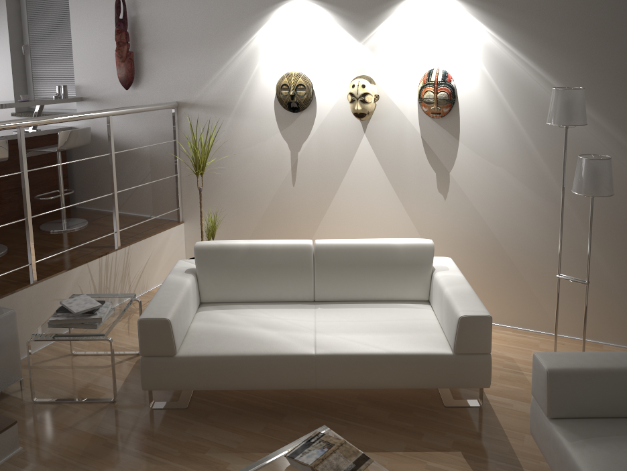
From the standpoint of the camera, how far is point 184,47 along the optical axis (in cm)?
468

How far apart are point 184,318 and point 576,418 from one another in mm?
1917

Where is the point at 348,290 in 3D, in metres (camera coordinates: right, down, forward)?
(0.21, 0.32, 3.61)

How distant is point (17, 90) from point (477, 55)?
4499 millimetres

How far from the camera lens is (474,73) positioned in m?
3.79

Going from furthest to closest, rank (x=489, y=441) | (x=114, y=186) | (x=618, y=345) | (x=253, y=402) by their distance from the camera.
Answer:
(x=114, y=186)
(x=618, y=345)
(x=253, y=402)
(x=489, y=441)

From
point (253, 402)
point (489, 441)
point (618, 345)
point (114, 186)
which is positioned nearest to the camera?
point (489, 441)

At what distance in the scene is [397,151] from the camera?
4.16 m

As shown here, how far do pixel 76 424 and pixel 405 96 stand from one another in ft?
9.22

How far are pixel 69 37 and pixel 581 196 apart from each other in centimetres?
464

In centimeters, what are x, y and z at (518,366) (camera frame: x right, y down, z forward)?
(123, 77, 369)

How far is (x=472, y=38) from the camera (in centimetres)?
373

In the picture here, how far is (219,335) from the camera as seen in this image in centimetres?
323

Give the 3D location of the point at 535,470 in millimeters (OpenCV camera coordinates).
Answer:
(995, 1039, 2838)

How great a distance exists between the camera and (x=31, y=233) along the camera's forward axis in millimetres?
3761

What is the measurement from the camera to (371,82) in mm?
4042

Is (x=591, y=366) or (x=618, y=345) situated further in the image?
(x=618, y=345)

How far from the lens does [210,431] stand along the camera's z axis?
3123mm

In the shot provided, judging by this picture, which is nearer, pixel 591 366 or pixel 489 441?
pixel 591 366

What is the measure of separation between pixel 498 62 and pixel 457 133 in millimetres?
543

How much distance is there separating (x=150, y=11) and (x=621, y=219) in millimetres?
3878

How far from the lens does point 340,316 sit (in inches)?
135

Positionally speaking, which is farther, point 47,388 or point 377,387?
point 47,388
